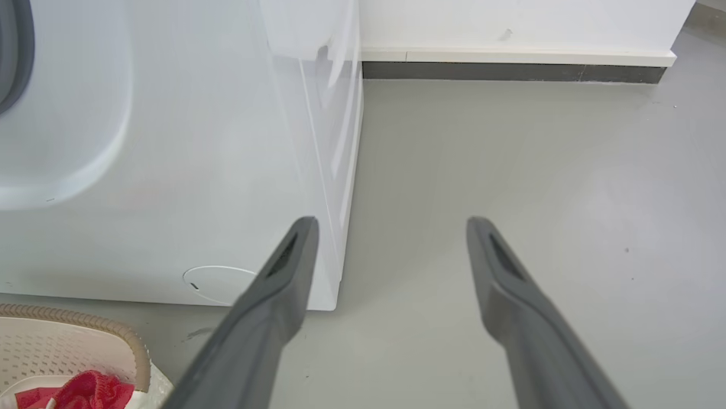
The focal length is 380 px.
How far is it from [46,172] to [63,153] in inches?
1.53

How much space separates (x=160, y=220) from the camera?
0.352m

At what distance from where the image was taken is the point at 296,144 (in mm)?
278

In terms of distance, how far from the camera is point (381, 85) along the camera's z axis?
872mm

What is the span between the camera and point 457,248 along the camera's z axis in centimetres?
57.6

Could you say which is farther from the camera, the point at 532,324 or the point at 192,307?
the point at 192,307

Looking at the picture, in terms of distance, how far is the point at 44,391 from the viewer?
1.506 feet

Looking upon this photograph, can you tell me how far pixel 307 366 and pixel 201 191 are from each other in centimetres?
27.6

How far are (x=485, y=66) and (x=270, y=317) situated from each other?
873 mm

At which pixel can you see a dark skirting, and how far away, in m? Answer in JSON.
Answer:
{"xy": [510, 72], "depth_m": 0.830}

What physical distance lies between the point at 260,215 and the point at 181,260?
0.136m

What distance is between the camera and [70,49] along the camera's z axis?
0.808 ft

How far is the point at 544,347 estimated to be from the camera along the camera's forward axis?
0.070 m

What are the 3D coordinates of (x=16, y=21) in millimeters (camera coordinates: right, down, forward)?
(-212, -112, 231)

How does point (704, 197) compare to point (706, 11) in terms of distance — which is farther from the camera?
point (706, 11)

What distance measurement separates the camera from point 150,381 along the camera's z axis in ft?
1.102

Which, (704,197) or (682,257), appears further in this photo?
(704,197)

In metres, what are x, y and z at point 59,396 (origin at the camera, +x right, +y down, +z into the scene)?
(-0.335, 0.211, 0.417)
